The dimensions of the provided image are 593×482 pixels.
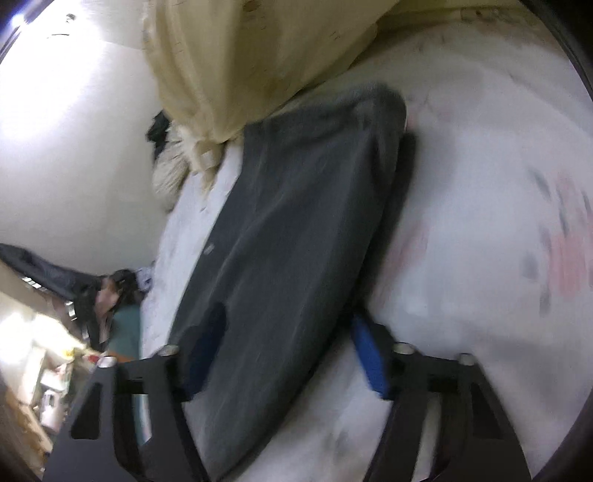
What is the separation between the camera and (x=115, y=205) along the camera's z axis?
114.4 centimetres

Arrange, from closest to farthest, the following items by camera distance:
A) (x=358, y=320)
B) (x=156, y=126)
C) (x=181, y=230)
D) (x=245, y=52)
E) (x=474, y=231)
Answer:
(x=474, y=231), (x=358, y=320), (x=245, y=52), (x=181, y=230), (x=156, y=126)

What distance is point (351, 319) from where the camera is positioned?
0.310 ft

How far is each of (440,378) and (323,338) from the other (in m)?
0.058

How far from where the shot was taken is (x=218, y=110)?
0.241 meters

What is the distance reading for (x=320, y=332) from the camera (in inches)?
3.87

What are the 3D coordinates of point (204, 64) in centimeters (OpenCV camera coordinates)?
(-7.8, -17.0, 15.1)

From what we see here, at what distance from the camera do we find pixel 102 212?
43.80 inches

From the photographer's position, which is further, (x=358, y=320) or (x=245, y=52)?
(x=245, y=52)

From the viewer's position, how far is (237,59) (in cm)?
15.0

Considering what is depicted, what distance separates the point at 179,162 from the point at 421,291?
4.138 feet

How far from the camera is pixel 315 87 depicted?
20.0cm

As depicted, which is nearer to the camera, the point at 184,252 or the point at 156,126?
the point at 184,252

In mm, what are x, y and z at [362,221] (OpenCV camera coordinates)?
(33, -11, 97)

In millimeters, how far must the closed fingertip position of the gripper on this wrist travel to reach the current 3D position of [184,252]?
380

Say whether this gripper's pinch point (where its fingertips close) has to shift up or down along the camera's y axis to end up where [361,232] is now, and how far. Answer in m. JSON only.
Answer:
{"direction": "up", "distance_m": 0.043}

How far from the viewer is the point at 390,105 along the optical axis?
0.093 meters

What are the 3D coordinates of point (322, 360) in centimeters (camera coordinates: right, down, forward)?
(1.7, 5.7, 10.4)

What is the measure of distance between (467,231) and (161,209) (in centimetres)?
155.0

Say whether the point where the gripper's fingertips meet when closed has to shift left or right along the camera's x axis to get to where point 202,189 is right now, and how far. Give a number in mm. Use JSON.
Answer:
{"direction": "left", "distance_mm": 188}

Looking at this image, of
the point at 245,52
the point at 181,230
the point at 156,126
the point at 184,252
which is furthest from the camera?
the point at 156,126

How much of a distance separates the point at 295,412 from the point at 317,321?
0.196ft

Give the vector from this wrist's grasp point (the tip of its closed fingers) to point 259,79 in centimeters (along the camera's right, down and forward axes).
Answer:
(-3.1, -21.6, 6.6)

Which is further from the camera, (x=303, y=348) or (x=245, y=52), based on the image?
(x=245, y=52)

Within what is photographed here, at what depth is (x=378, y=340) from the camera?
7.2 centimetres

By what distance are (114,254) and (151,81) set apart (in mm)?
1172

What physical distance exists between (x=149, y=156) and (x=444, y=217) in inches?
60.07
